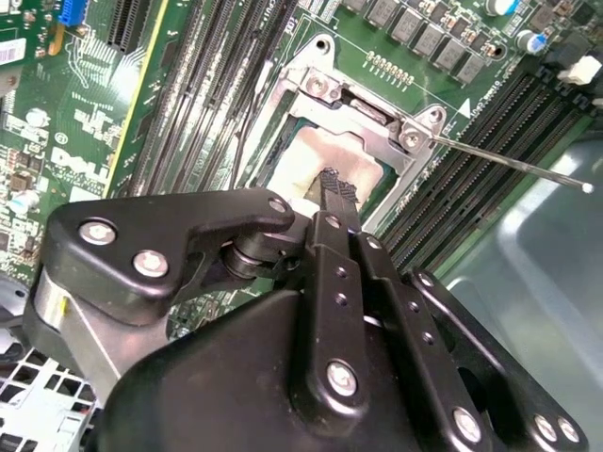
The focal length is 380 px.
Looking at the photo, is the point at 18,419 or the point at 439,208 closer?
the point at 439,208

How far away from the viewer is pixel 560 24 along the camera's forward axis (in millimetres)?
140

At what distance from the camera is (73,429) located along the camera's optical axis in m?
0.23

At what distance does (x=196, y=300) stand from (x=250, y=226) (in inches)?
5.22

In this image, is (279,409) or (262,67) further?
(262,67)

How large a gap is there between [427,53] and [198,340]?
0.426ft

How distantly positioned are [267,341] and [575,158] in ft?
0.55

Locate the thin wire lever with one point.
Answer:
[509,163]

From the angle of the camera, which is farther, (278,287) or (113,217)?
(278,287)

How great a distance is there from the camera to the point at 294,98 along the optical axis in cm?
15.2

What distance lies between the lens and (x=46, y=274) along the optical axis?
0.231 ft

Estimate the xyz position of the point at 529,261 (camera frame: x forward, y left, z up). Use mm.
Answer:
(166, -103, -17)

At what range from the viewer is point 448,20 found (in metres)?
0.14

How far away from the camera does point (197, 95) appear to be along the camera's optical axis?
15.2 cm

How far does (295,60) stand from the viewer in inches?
5.74

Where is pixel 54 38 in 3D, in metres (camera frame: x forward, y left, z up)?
(0.131, 0.087, 0.066)

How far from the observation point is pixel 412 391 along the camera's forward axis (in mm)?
72

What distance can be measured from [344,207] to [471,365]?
0.07 meters
